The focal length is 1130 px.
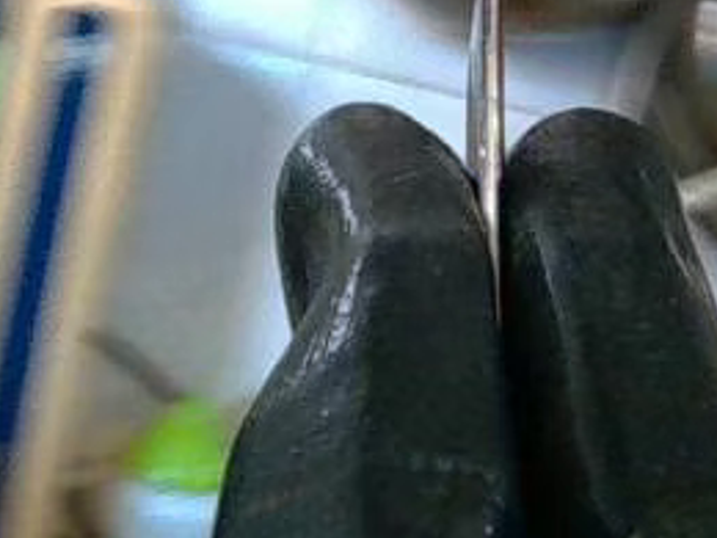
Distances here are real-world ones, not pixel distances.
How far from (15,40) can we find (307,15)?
0.212 m

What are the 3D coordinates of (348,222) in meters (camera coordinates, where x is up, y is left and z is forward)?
(0.003, 0.001, 0.080)

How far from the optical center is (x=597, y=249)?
75mm

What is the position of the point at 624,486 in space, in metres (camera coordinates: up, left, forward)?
(-0.012, -0.014, 0.061)

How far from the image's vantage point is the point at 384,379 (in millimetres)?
64

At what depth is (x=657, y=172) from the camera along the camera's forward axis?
0.296ft

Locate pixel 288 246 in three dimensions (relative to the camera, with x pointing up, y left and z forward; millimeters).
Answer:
(2, 6, 91)

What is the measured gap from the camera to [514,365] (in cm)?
7.4

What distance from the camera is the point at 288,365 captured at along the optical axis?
0.225ft

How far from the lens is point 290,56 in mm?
563

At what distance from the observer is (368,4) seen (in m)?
0.565

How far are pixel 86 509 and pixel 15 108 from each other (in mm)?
232

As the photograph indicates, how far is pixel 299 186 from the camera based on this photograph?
3.71 inches

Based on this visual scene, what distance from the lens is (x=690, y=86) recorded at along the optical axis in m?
0.564
